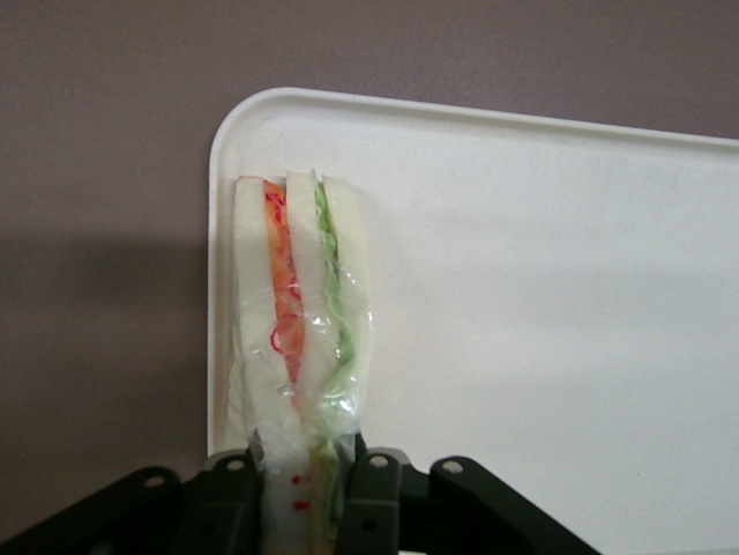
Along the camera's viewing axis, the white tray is 23.3 centimeters out.
